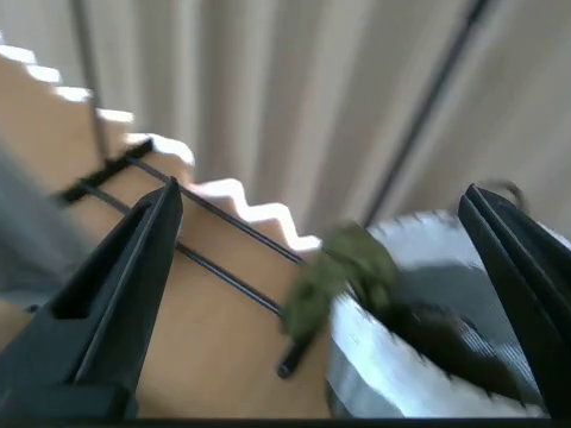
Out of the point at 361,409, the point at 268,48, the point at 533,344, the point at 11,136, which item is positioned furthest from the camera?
the point at 11,136

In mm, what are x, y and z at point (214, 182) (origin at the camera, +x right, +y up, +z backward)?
(-204, 93, -1140)

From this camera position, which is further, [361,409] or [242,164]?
[242,164]

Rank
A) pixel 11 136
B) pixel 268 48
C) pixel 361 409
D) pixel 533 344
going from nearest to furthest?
pixel 533 344, pixel 361 409, pixel 268 48, pixel 11 136

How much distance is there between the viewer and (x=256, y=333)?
2.896ft

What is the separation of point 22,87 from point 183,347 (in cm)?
102.7

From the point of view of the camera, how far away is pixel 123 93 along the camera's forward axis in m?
1.179

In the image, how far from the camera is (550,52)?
22.68 inches

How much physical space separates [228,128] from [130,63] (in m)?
0.365

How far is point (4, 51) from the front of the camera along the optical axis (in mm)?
1249

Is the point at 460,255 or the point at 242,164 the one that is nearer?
the point at 460,255

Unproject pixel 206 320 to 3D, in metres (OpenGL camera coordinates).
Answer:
(-0.178, -0.242, -0.886)

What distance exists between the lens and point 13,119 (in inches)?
45.88

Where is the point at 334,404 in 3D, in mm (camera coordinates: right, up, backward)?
(97, -369, -744)

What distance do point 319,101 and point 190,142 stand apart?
408 mm

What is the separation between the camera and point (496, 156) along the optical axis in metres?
0.706

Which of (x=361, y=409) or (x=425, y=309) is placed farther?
(x=425, y=309)

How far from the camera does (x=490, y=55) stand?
0.624 meters

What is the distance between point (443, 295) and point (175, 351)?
590 millimetres

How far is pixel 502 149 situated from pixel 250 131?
58.6cm

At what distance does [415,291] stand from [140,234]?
2.501 feet

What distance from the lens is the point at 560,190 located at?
2.260 feet

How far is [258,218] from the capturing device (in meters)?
1.087
